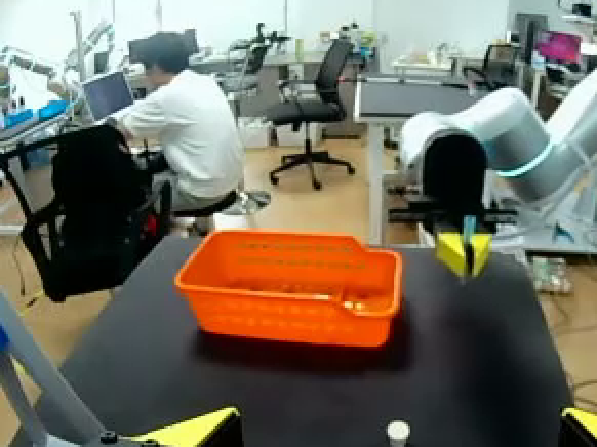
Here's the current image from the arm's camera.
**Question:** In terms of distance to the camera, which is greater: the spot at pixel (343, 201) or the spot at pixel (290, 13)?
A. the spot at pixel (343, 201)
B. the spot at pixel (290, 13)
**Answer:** B.

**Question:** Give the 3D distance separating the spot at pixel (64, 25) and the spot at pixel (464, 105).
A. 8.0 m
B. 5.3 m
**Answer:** B.

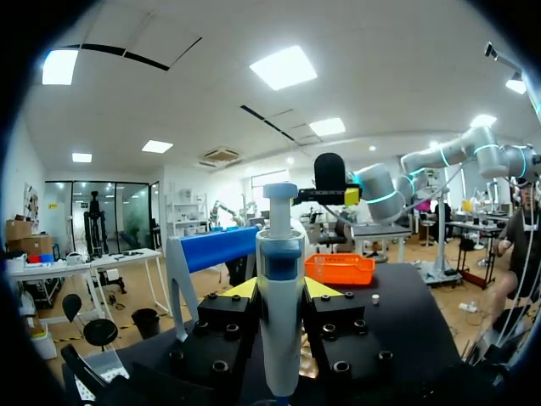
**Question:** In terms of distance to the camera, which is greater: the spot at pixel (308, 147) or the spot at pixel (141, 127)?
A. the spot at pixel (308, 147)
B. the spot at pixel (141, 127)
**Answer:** A.

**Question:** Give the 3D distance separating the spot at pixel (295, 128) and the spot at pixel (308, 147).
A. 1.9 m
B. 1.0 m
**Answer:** B.

